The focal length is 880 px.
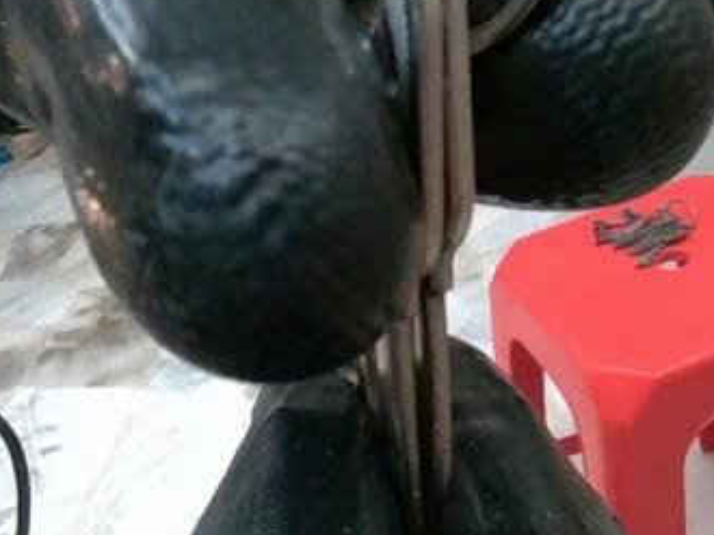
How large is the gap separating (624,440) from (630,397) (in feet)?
0.114

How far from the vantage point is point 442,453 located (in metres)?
0.067

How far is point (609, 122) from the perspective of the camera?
0.065m

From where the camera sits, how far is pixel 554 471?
0.225 feet

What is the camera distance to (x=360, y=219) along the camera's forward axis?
6.1 centimetres

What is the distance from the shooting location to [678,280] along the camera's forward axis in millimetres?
747

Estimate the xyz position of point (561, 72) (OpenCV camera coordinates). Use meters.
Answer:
(0.014, -0.014, 0.063)

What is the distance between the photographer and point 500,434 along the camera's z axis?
0.071 meters

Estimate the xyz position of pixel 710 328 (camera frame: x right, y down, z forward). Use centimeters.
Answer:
(27.9, 4.9, 68.7)

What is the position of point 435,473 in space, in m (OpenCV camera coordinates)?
(0.006, 0.016, 0.067)

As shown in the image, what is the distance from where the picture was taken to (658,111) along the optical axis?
0.210 ft

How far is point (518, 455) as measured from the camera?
69 millimetres

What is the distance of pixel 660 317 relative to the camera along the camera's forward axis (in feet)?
2.347

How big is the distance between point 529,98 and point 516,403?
26 mm
